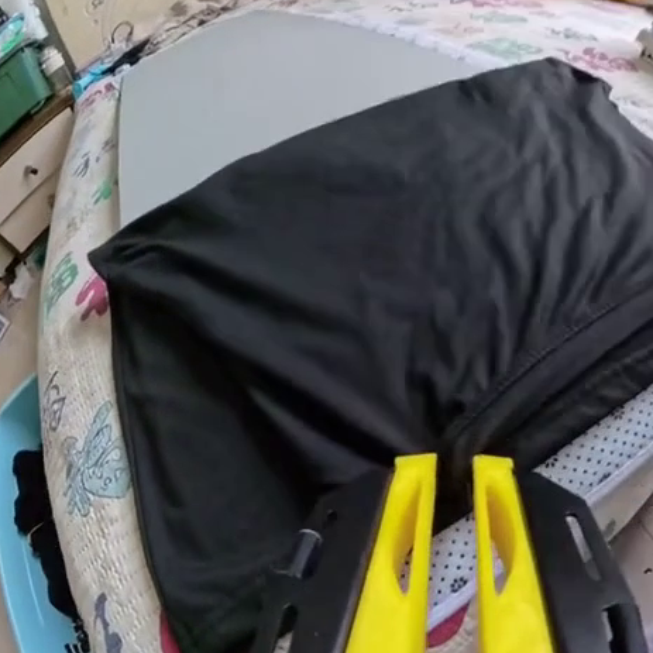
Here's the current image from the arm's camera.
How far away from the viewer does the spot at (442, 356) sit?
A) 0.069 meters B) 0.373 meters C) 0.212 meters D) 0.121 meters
C
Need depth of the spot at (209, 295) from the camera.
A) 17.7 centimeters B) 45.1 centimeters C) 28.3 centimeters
C
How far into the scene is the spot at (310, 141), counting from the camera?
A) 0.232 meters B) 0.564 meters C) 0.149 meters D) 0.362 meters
D
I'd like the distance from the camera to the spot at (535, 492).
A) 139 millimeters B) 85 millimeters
B
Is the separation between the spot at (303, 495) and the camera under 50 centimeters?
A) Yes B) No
A
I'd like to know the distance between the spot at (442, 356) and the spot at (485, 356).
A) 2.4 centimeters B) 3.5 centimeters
A
